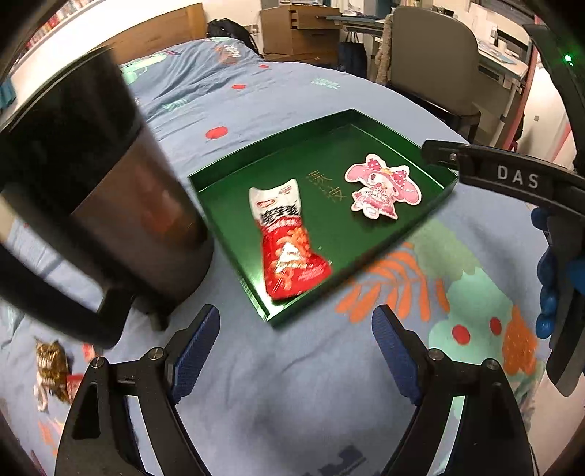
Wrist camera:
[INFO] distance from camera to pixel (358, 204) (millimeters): 241
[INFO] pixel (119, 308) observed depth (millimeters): 119
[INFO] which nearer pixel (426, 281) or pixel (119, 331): pixel (119, 331)
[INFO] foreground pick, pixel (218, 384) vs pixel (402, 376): pixel (402, 376)
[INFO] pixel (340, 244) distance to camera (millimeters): 226
